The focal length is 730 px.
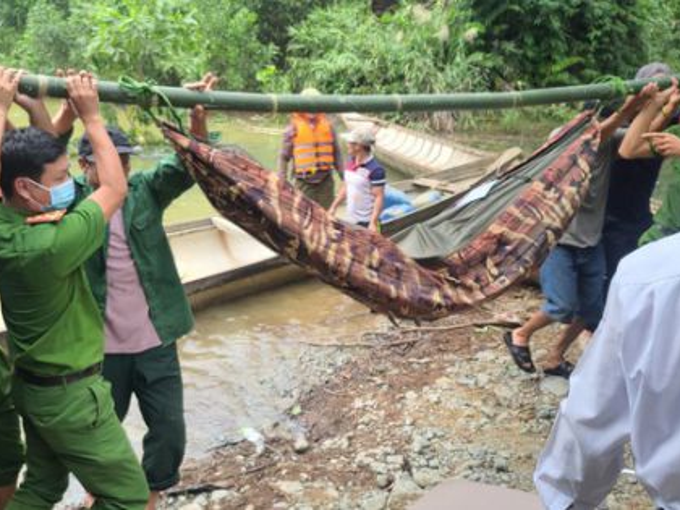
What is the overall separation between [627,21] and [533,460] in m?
11.7

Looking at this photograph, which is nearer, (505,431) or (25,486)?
(25,486)

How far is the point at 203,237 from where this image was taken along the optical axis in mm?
6013

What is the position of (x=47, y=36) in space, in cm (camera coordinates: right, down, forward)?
(-518, -388, 1260)

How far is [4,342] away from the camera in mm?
3949

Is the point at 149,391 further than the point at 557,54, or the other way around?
the point at 557,54

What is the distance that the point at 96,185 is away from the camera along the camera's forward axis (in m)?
2.40

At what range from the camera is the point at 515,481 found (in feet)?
10.1

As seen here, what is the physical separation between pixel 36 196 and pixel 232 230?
4074 mm

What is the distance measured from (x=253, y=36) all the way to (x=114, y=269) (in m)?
13.4

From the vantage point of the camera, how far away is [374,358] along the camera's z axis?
14.6 ft

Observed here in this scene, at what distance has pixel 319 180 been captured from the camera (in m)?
5.43

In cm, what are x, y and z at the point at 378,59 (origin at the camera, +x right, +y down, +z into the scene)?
(69, -359, 1341)

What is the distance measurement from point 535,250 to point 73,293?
1707mm

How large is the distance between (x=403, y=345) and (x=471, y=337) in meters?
0.42

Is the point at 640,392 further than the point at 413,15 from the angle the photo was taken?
No

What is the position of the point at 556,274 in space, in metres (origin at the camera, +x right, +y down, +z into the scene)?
(1.04, 0.09, 3.57)

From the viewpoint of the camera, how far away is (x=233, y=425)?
3967 millimetres

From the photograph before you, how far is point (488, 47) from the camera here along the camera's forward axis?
506 inches

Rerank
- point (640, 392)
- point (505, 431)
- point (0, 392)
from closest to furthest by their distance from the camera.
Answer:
point (640, 392)
point (0, 392)
point (505, 431)

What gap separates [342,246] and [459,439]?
4.65 feet

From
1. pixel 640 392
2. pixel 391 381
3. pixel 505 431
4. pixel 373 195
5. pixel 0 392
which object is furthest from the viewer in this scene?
pixel 373 195

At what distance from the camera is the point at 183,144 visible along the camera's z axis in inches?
85.3
